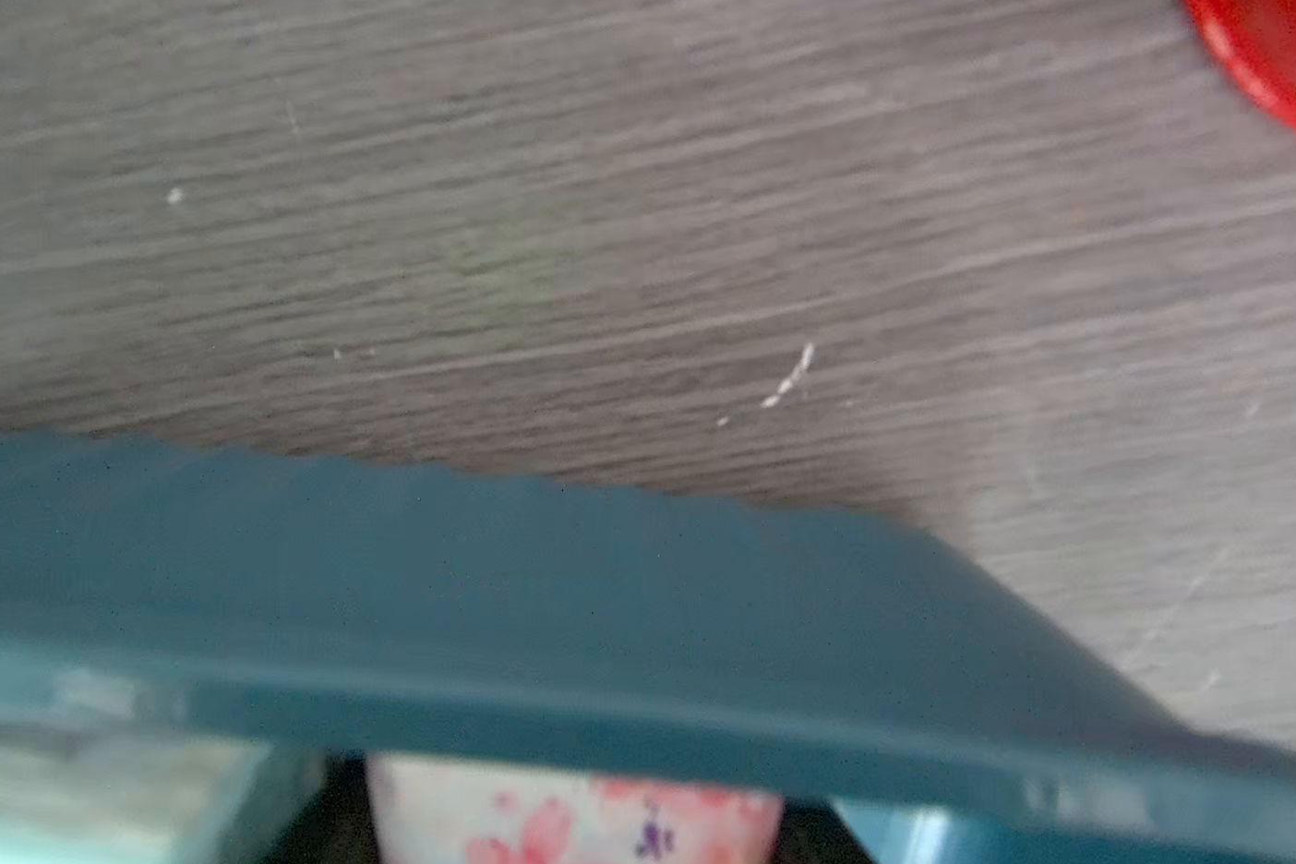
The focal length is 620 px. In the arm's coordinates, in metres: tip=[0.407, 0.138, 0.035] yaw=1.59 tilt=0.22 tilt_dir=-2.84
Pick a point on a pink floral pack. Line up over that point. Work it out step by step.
Pink floral pack: pixel (570, 839)
Going straight down, the gripper lands at: (600, 651)
Offset right in the image ≈ -0.001 m
Offset up in the image ≈ 0.017 m (measured parallel to the ground, though from here the point appears below the landing spot)
Image right, in the arm's axes = (cos(yaw), sin(yaw)) = (cos(1.59), sin(1.59)) = (-0.019, 1.000)
Image up, in the arm's axes = (-sin(yaw), cos(yaw)) = (-1.000, -0.019)
Move = offset right * image right + offset up * image up = -0.001 * (-0.019, 1.000) + 0.017 * (-1.000, -0.019) = (-0.017, -0.001) m
Goal = tip + move = (0.407, 0.138) + (-0.017, -0.001) = (0.390, 0.137) m
Length of the move = sqrt((-0.017)^2 + (-0.001)^2) = 0.017 m
Lined up already (within 0.02 m)? 0.017 < 0.02, so yes
